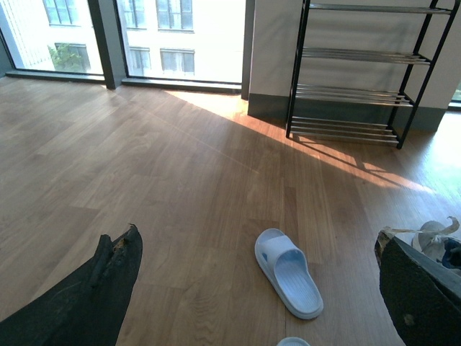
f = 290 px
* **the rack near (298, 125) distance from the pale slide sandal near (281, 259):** 84.6 centimetres.
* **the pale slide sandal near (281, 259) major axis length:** 22.7 centimetres.
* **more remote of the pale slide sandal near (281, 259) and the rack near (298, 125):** The rack.
